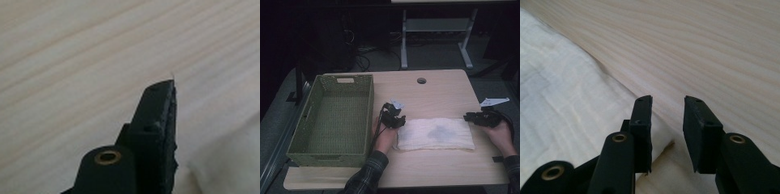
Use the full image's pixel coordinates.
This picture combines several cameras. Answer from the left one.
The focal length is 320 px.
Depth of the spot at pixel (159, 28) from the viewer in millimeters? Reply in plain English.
Its depth is about 177 mm.
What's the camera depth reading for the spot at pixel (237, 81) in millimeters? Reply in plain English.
About 151 mm.
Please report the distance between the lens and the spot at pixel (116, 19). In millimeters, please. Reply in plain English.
Approximately 186 mm.
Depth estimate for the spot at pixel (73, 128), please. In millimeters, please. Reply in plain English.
Roughly 160 mm from the viewpoint.
